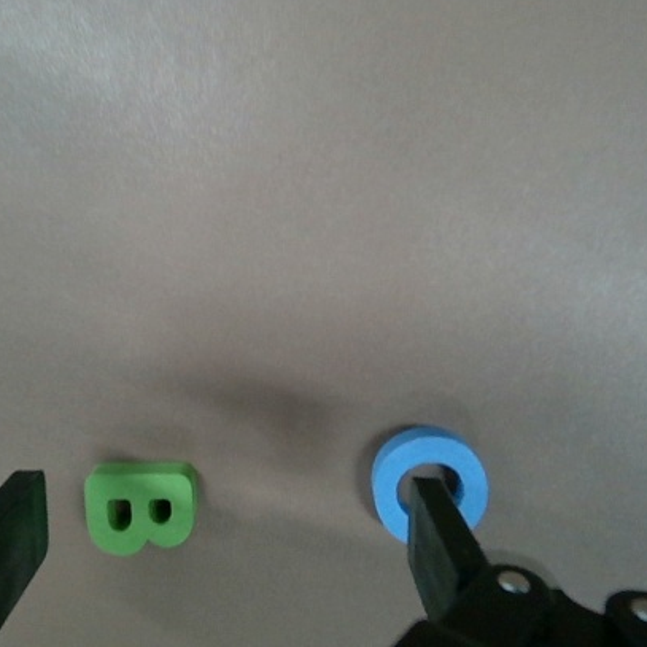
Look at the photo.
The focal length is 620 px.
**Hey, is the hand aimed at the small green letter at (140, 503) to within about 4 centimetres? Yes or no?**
Yes.

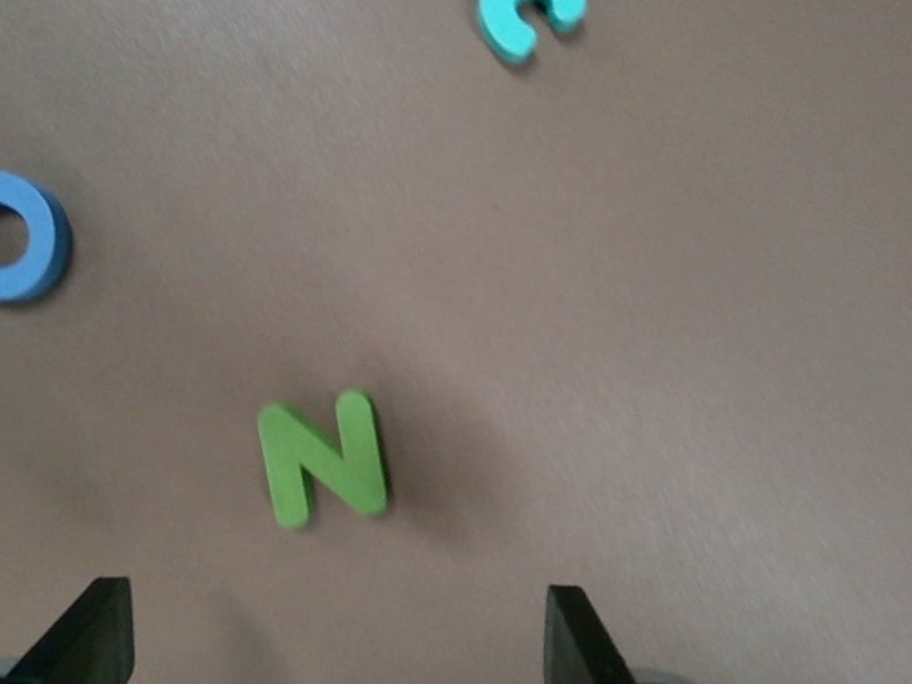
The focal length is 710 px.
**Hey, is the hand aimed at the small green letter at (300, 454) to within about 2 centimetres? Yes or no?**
No.

